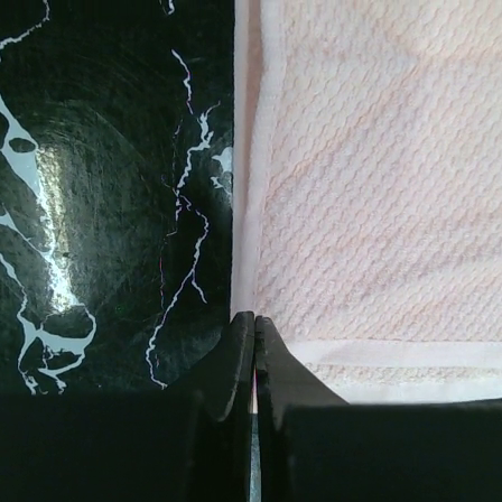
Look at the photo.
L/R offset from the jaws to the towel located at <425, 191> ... 6.2cm right
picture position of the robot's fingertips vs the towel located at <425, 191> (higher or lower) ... lower
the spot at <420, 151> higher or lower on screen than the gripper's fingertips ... higher
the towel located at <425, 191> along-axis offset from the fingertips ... 4.6cm
